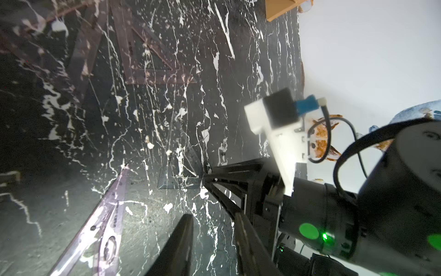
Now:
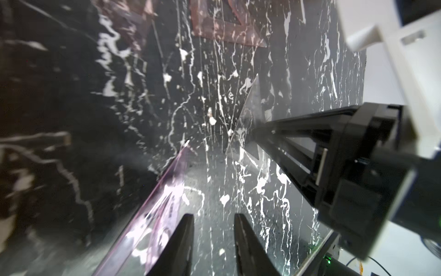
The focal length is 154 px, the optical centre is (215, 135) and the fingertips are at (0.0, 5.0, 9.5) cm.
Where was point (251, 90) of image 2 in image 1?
[186, 117]
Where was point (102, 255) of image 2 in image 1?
[52, 264]
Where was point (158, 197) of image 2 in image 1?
[102, 212]
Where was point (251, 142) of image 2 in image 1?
[190, 157]
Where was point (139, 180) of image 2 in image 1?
[83, 200]
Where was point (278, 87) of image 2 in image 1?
[213, 111]
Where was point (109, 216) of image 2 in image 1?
[57, 232]
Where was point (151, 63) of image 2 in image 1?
[90, 110]
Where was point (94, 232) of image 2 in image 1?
[44, 246]
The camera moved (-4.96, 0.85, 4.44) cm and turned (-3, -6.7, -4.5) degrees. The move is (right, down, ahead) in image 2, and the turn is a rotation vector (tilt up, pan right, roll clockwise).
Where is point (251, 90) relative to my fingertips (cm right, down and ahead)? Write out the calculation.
Same point in image 1: (186, 117)
Lens distortion: small
With the camera's turn undone = (186, 117) rotated by (3, 6.7, 4.5) degrees = (206, 108)
Parallax in x = 206 - 251 = -45 px
Pixels from centre = 206 - 215 = -9 px
Depth = (focal length · move right - pixels from centre · move ahead) / parallax = (154 · (-4.96) - (-9) · 4.44) / (-45) = (-763.84 - (-39.96)) / (-45) = -723.88 / (-45) = 16.1 cm
Right of the camera ≈ 3.8 cm
Down from the camera ≈ -4.3 cm
Offset = (right, down, depth) - fingertips = (3.8, -4.3, 16.1) - (0.0, 5.0, 9.5) = (3.8, -9.3, 6.6) cm
Would closing now pinch that exact spot? no
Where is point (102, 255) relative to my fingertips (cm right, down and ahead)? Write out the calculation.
Same point in image 1: (52, 264)
Lens distortion: small, but non-square pixels can throw off triangulation
Depth by eye ≈ 9.5 cm
Right of the camera ≈ -6.9 cm
Down from the camera ≈ 7.0 cm
Offset = (right, down, depth) - fingertips = (-6.9, 7.0, 9.5) - (0.0, 5.0, 9.5) = (-6.9, 2.0, 0.0) cm
Would closing now pinch that exact spot? no
